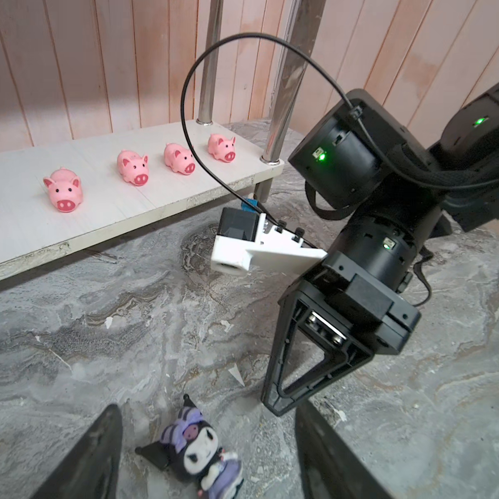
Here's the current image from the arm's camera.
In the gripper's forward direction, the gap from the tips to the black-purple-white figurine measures 4.5cm.
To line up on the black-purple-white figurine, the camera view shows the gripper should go down.
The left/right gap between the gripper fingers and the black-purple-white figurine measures 1.4cm to the left.
